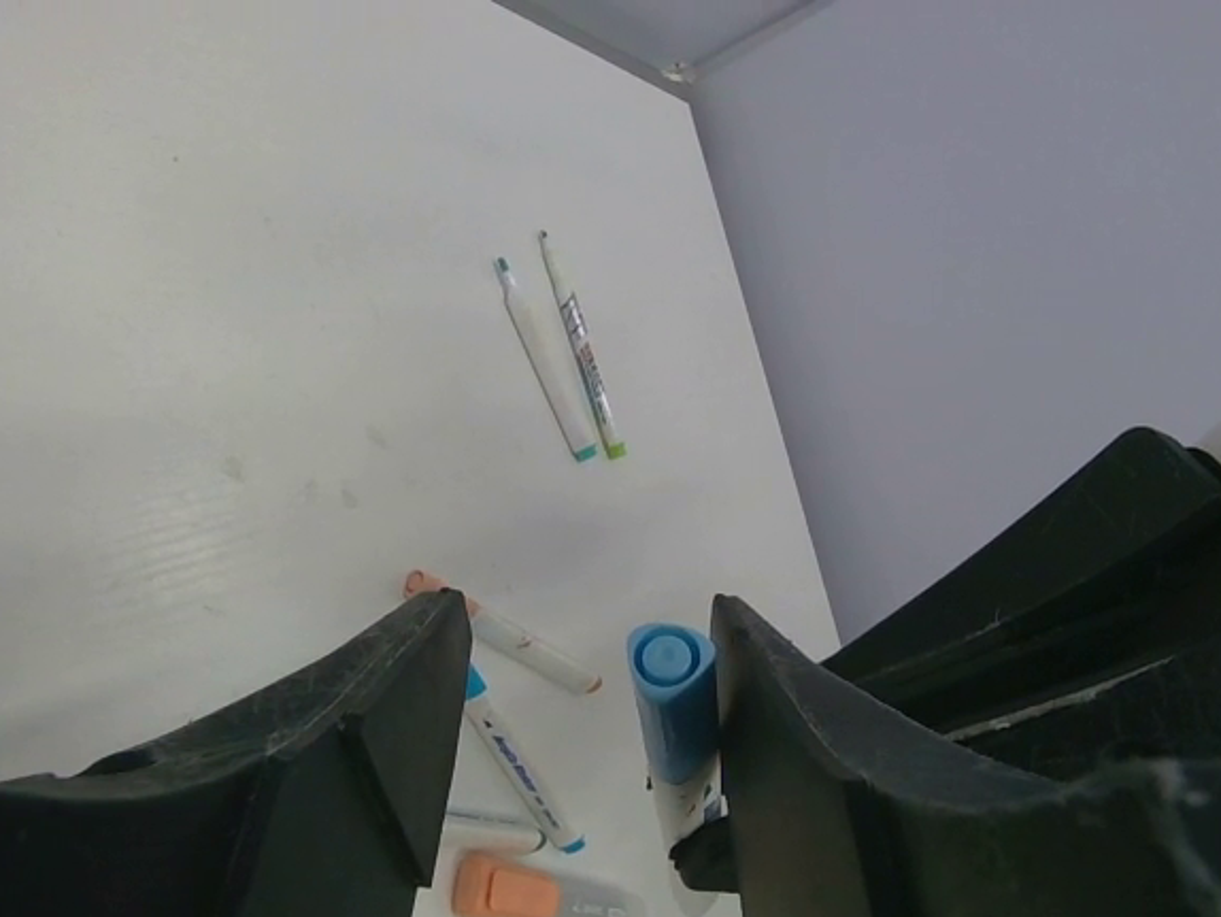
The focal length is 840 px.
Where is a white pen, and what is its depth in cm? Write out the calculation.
Position in the image: (575, 430)
Edge pixels: (498, 258), (588, 458)
Size in pixels = sqrt((588 - 498)**2 + (458 - 258)**2) = 219 px
Real size ~ 11.2 cm
Depth = focal length * real size / size in pixels = 840 * 11.2 / 219 = 43.0 cm
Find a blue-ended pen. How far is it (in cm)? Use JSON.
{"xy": [490, 728], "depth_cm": 34.6}
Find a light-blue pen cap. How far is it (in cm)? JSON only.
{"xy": [671, 658], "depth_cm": 11.4}
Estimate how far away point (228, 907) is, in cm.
6.1
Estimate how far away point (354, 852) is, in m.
0.088
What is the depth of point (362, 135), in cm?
36.2
